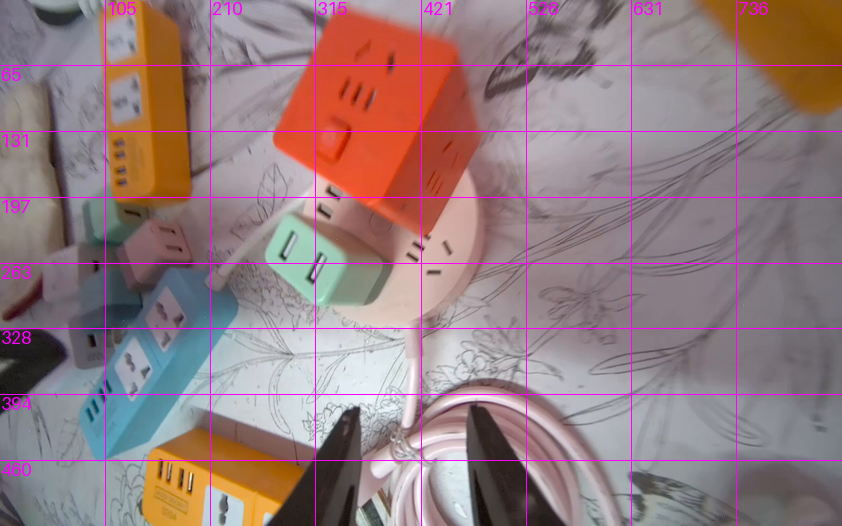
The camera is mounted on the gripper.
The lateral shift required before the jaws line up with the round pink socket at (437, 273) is 0.4 inches right.
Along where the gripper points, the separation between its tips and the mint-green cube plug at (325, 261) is 2.0 inches.
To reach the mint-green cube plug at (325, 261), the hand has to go left.
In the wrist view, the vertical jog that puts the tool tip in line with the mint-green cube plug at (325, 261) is 1.2 inches up.
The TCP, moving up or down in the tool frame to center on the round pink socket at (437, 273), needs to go 0.5 inches up.
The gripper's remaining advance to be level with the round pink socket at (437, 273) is 2.8 inches.
